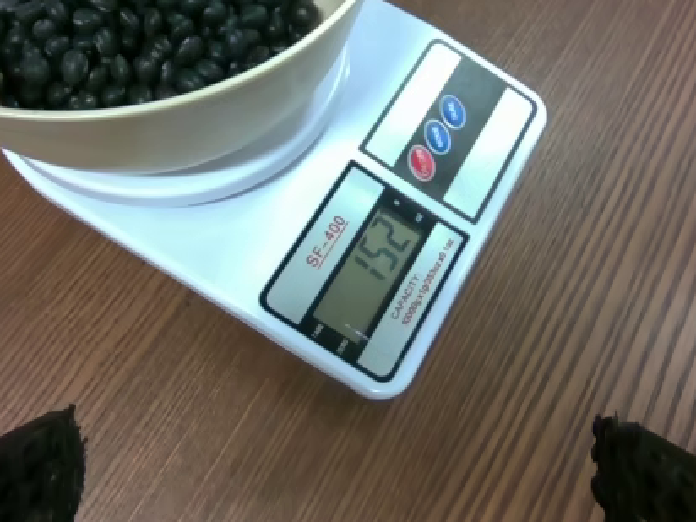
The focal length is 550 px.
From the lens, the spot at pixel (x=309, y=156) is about 21.5cm away.
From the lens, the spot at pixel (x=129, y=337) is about 21.2cm away.
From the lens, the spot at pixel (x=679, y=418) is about 22.0cm away.
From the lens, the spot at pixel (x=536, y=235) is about 23.9cm away.
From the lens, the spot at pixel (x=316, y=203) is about 21.0cm away.
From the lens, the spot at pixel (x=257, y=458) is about 20.3cm away.
